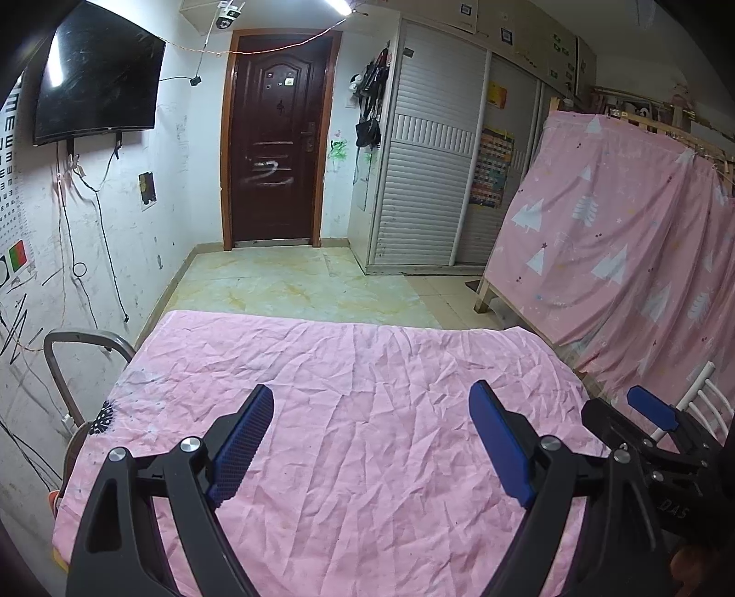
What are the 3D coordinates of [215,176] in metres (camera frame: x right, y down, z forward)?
(-1.296, -1.156, 1.920)

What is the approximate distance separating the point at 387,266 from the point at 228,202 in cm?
148.2

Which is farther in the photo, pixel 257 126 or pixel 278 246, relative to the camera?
pixel 278 246

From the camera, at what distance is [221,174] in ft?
6.282

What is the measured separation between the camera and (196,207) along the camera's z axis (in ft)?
6.557

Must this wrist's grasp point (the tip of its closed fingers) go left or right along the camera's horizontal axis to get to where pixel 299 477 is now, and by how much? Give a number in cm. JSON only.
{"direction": "left", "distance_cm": 5.5}

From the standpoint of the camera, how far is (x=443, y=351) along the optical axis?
35.0cm

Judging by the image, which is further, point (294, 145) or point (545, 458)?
point (294, 145)

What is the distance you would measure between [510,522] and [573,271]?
1438mm

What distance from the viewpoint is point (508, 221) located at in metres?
1.556

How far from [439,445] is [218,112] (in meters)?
2.567

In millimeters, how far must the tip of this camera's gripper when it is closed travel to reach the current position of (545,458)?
86

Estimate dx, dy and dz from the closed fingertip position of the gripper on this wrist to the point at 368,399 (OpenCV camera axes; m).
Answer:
(-0.001, 0.052, 0.147)

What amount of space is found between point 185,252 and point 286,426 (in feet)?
7.597

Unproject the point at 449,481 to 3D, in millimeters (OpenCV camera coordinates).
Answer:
(69, 145, 205)

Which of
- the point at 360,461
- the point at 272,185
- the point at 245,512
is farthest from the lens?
the point at 272,185

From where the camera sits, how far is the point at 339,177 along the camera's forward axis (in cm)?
225.0

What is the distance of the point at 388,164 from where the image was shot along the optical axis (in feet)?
5.631

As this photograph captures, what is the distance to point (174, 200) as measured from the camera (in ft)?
5.285

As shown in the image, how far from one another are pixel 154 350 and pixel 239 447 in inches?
11.70

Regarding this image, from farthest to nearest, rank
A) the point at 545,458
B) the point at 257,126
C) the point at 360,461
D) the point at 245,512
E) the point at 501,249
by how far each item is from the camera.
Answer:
the point at 257,126 > the point at 501,249 > the point at 360,461 > the point at 245,512 > the point at 545,458

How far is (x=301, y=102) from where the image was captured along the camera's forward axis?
181.0 centimetres

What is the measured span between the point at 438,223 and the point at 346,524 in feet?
7.094

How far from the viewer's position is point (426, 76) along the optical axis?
4.545 ft

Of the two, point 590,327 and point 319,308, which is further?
point 319,308

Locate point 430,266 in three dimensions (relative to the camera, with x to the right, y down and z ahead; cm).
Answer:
(50.6, -39.0, 227.8)

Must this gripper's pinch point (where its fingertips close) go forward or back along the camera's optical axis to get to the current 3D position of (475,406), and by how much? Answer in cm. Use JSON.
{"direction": "back", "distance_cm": 2.3}
